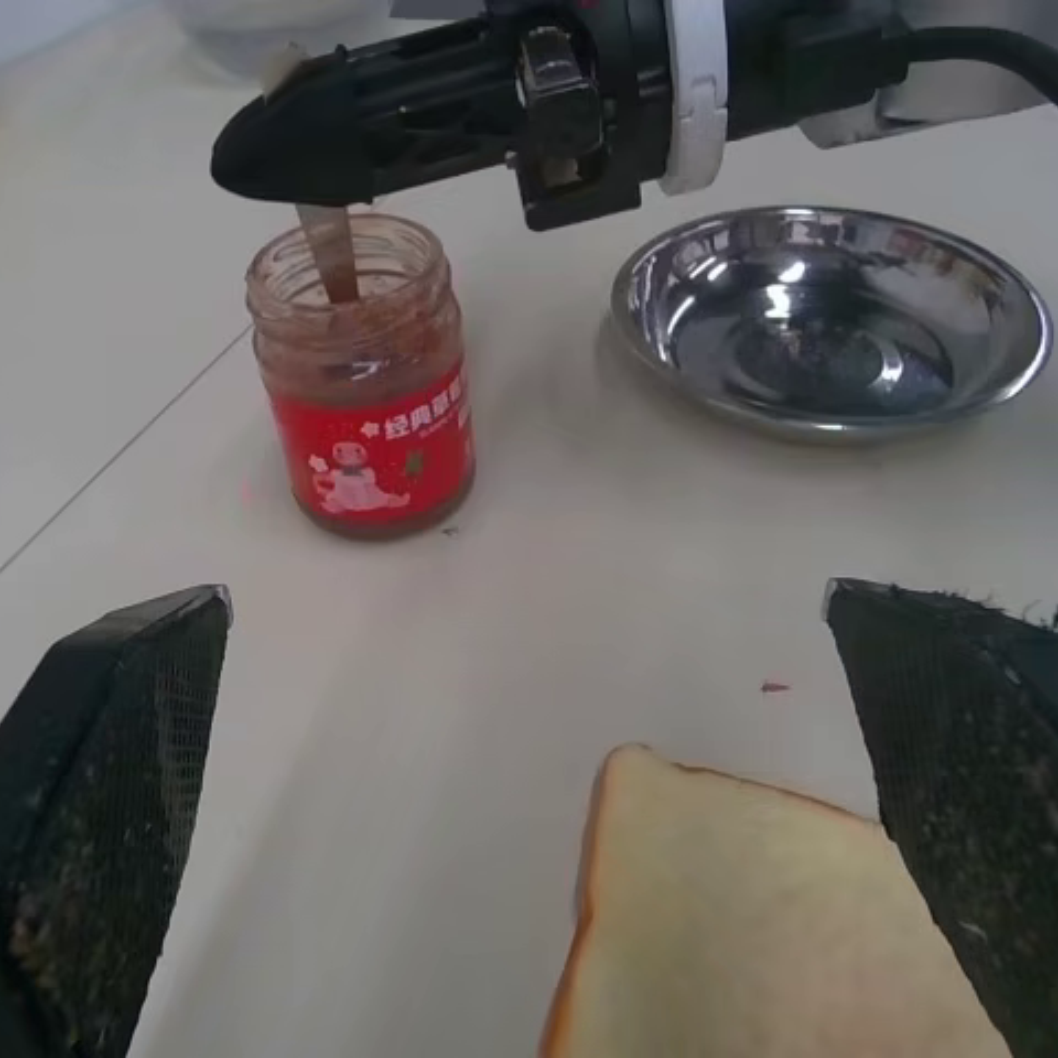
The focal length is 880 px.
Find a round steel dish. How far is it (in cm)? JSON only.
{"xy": [814, 325], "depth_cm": 31.8}
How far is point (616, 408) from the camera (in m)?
0.30
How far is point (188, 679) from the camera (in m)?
0.09
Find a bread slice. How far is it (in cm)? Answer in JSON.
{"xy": [754, 924], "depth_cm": 17.4}
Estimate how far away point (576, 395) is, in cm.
30.9
